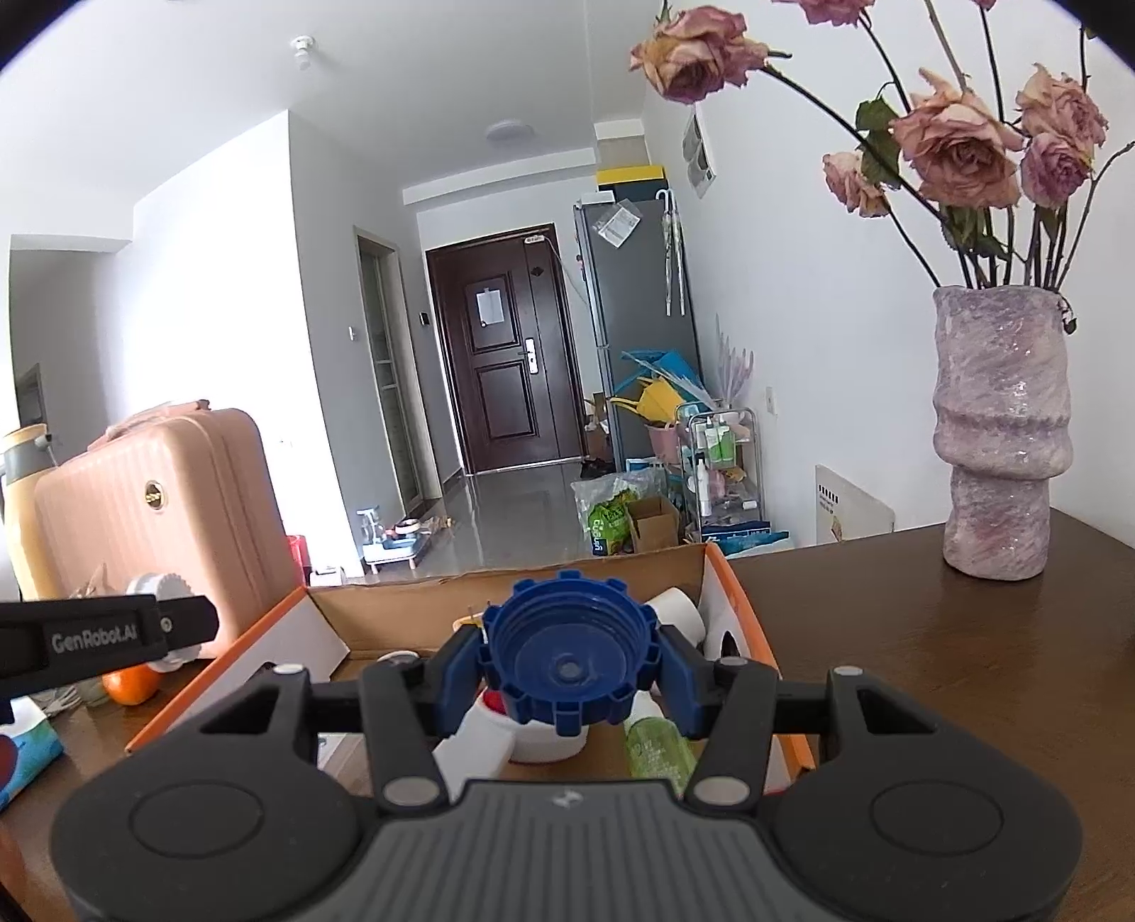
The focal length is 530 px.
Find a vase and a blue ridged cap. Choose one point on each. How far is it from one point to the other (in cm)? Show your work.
Vase: pixel (1002, 401), depth ≈ 29.6 cm
Blue ridged cap: pixel (569, 651), depth ≈ 14.4 cm
Gap in the image plane ≈ 35.3 cm
Depth gap = 29.6 - 14.4 = 15.2 cm
Total distance = √(gap in the image plane² + depth gap²) = √(35.3² + 15.2²) = 38.4 cm
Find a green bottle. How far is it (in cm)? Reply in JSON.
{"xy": [656, 747], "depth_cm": 23.9}
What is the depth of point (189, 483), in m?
0.374
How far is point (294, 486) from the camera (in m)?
2.658
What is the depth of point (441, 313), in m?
4.538
